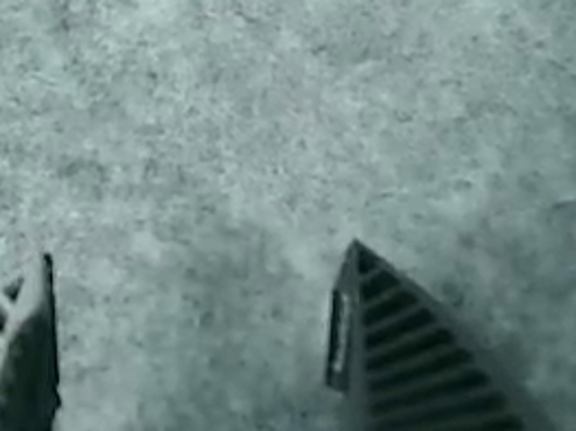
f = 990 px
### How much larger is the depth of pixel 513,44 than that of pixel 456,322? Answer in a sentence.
The difference in camera distance, pixel 513,44 minus pixel 456,322, is 0.056 m.

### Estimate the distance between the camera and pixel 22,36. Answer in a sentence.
The camera is separated from pixel 22,36 by 0.172 m.

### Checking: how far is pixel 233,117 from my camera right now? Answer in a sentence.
In camera coordinates, pixel 233,117 has a depth of 0.167 m.

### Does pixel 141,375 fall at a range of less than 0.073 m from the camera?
No.

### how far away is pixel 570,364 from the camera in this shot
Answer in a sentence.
The depth at pixel 570,364 is 0.155 m.

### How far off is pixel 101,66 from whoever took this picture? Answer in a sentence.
The z-distance from the camera to pixel 101,66 is 0.170 m.

